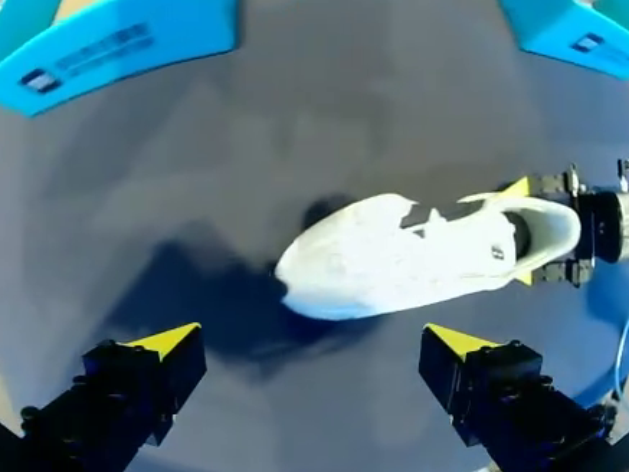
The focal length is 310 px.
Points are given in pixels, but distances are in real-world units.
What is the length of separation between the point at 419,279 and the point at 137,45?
0.369m

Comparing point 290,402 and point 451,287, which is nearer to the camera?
point 451,287

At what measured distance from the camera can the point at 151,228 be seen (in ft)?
1.012

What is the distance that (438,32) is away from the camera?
30.8cm

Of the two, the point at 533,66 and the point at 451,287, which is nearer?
the point at 451,287

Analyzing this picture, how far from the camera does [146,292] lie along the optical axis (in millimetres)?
311

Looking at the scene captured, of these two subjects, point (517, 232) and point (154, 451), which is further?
point (154, 451)

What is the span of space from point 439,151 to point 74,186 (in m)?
0.457

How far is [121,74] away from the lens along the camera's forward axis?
0.287 metres

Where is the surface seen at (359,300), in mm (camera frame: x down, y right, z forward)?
(52, 36, 241)

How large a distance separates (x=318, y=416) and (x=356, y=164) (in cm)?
29.5

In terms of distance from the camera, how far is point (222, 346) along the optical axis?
0.315 meters

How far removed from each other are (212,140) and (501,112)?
356 millimetres

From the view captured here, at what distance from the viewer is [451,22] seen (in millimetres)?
307

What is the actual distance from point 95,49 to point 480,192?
18.54 inches

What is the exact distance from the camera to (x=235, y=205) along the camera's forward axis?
12.21 inches

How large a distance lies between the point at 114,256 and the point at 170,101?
0.197m

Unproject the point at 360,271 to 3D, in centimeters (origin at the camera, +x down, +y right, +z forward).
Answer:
(2.8, 3.6, 23.4)

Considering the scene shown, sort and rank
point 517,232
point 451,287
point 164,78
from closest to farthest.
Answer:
point 451,287 < point 517,232 < point 164,78

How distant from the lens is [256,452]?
32.1cm

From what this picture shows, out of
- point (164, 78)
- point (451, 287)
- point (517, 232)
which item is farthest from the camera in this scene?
point (164, 78)

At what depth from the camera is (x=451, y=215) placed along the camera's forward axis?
244 mm

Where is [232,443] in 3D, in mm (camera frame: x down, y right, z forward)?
(273, -105, 320)
